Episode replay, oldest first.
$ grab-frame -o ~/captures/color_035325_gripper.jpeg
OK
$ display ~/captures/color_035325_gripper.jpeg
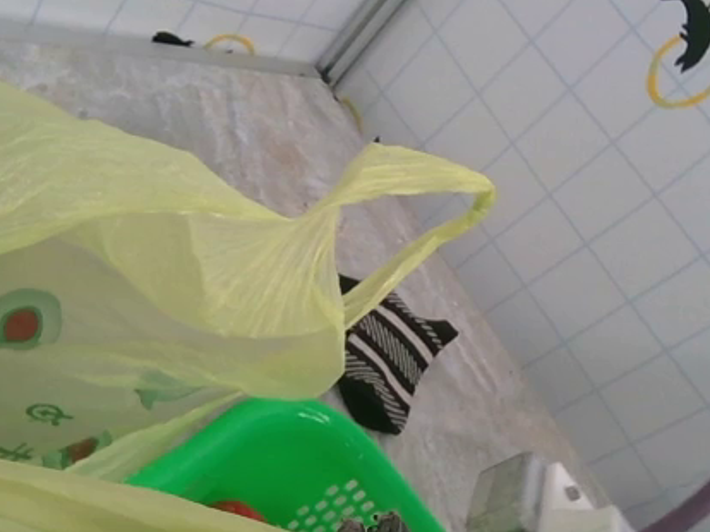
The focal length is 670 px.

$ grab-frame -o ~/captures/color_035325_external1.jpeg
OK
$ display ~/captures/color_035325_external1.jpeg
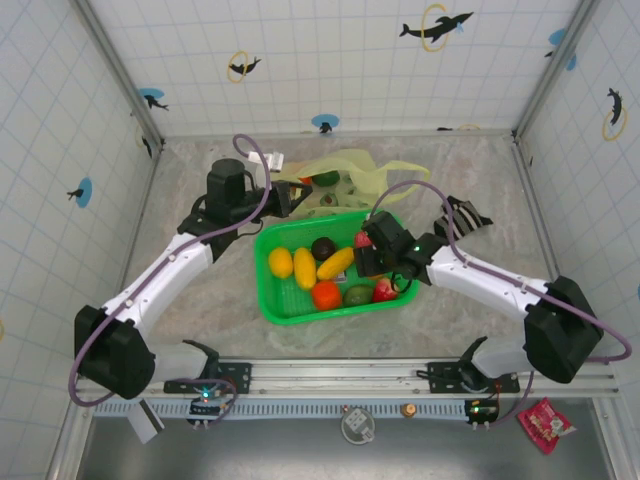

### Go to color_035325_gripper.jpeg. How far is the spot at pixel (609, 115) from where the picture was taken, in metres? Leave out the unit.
0.707

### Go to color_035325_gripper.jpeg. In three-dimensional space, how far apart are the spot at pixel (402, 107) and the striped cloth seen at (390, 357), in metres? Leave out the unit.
0.397

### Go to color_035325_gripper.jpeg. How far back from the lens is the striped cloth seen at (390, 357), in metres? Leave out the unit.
0.558

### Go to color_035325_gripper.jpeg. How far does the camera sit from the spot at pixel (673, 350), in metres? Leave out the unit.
0.697

